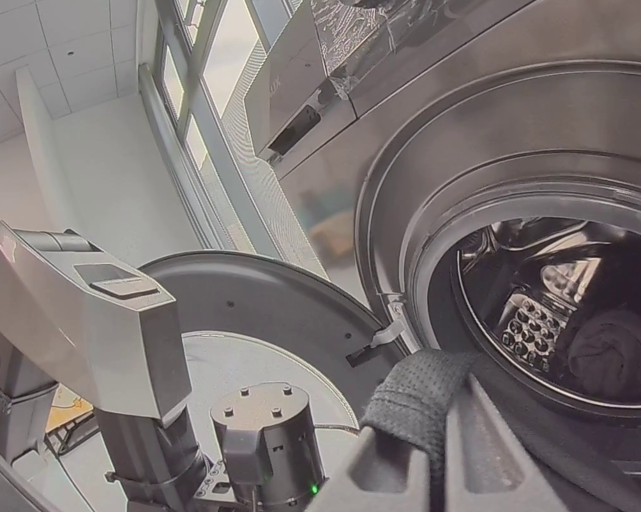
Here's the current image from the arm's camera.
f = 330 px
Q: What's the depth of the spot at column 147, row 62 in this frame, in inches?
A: Roughly 135.3 in.
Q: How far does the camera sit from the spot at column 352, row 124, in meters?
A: That's 0.258 m.
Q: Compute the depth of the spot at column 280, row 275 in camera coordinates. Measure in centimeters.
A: Roughly 37.1 cm from the viewpoint.
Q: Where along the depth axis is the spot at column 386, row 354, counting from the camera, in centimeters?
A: 37.2 cm.
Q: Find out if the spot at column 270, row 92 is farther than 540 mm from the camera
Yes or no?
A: no
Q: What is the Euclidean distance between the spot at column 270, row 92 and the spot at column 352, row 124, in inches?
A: It comes to 5.4 in.
